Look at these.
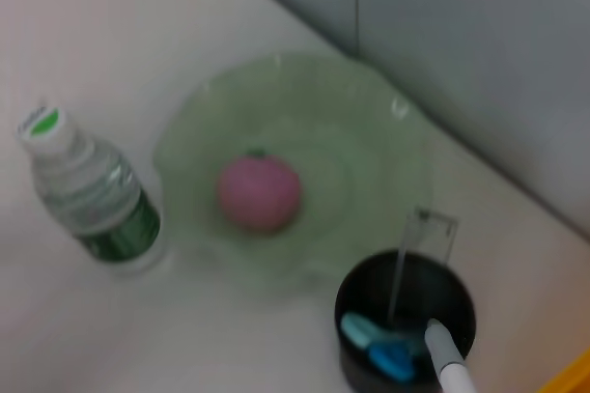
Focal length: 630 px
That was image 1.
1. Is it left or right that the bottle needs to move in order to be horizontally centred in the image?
Right.
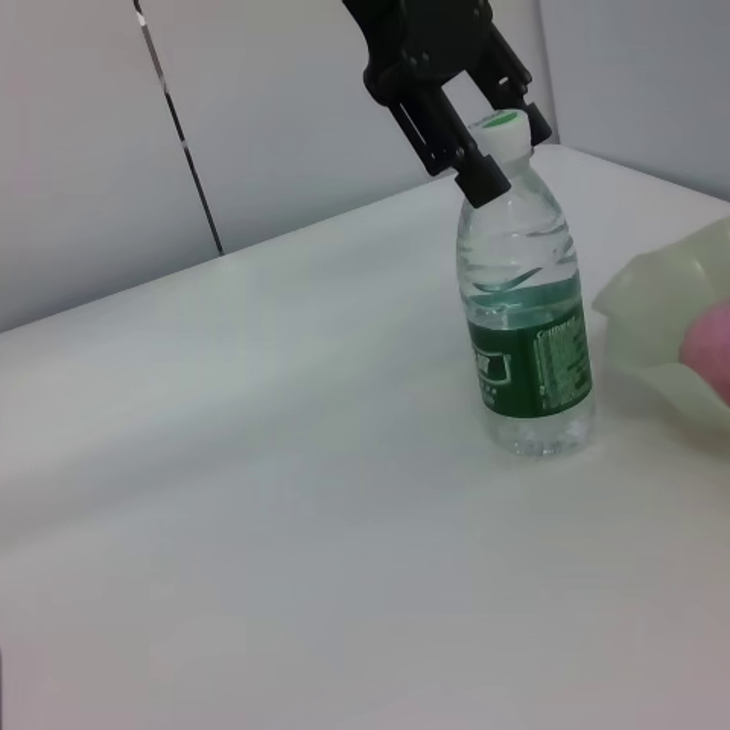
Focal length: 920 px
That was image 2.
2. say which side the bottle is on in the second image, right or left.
Right.
